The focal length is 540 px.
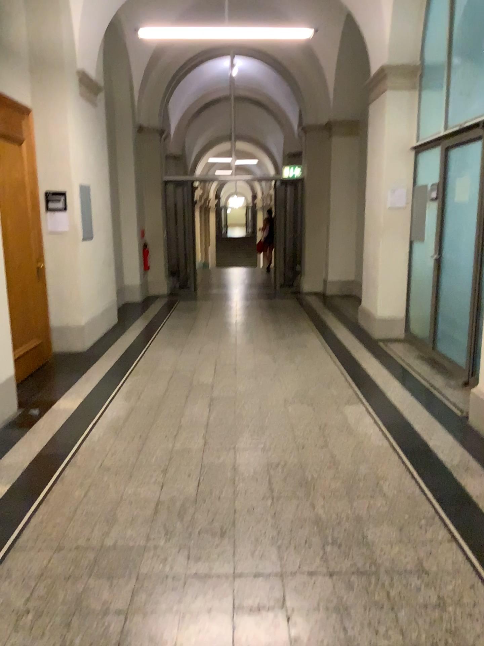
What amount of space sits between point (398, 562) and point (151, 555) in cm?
107

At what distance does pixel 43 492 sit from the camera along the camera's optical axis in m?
2.91

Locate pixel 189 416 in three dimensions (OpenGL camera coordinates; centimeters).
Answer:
(-39, -75, -399)

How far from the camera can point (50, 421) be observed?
388 cm

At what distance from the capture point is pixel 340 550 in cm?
238

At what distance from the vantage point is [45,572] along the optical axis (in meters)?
2.25

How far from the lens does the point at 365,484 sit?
2.97 metres

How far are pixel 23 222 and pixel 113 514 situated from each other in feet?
10.1

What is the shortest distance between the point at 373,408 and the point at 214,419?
1.22 meters

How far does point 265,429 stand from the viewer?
3746 millimetres

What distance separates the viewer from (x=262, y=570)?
2254 millimetres

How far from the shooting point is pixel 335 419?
3922 millimetres

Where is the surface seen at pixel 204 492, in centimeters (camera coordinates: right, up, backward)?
(-20, -95, -289)

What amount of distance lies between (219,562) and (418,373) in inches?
128

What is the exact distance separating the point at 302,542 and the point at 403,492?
742 millimetres

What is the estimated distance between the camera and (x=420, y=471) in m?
3.09

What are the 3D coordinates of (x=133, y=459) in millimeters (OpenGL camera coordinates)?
(-659, -878, -3293)
